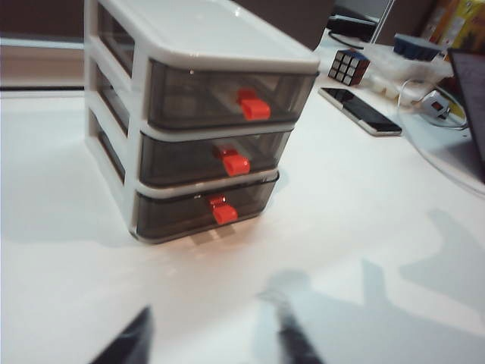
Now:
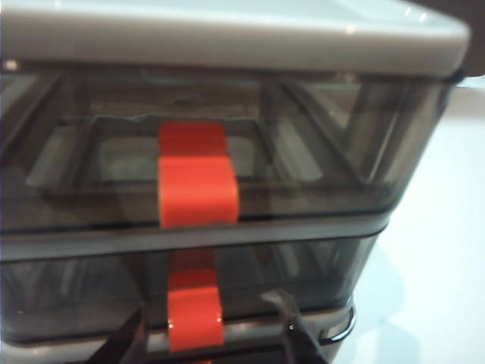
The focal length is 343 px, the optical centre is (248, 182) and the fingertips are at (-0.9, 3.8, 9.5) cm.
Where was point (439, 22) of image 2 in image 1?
[312, 56]
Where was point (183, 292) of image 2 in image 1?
[229, 156]
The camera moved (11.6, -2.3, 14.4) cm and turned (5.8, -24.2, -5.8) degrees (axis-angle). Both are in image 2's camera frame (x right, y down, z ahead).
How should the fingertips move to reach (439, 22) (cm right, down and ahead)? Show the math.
Match in image 1: (312, 56)
Lens distortion: small
Without the rotation = (312, 56) rotated by (-5.8, 24.2, 5.8) degrees = (494, 90)
Shift in y = 90 - 22 = 68 px
Pixels from centre = 90 - 182 = -92 px
Depth = (focal length * move down - pixels from centre * move ahead) / shift = (343 * (-2.3) - (-92) * 14.4) / 68 = (-788.9 - (-1324.8)) / 68 = 535.9 / 68 = 7.9 cm
Right of the camera = (x - centre x) * depth / focal length = (439 - 248) * 7.9 / 343 = 4.4 cm
Down from the camera = (y - centre y) * depth / focal length = (22 - 182) * 7.9 / 343 = -3.7 cm
Offset = (right, down, depth) - fingertips = (4.4, -3.7, 7.9) - (-0.9, 3.8, 9.5) = (5.3, -7.5, -1.6) cm
Between the fingers? no
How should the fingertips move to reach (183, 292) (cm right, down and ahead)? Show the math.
Match in image 1: (229, 156)
Lens distortion: small
Without the rotation = (229, 156) rotated by (-5.8, 24.2, 5.8) degrees = (381, 197)
Shift in x = 381 - 183 = 198 px
Pixels from centre = 381 - 248 = 133 px
Depth = (focal length * move right - pixels from centre * move ahead) / shift = (343 * 11.6 - 133 * 14.4) / 198 = (3978.8 - 1915.2) / 198 = 2063.6 / 198 = 10.4 cm
Right of the camera = (x - centre x) * depth / focal length = (183 - 248) * 10.4 / 343 = -2.0 cm
Down from the camera = (y - centre y) * depth / focal length = (292 - 182) * 10.4 / 343 = 3.3 cm
Offset = (right, down, depth) - fingertips = (-2.0, 3.3, 10.4) - (-0.9, 3.8, 9.5) = (-1.1, -0.5, 0.9) cm
Between the fingers? maybe
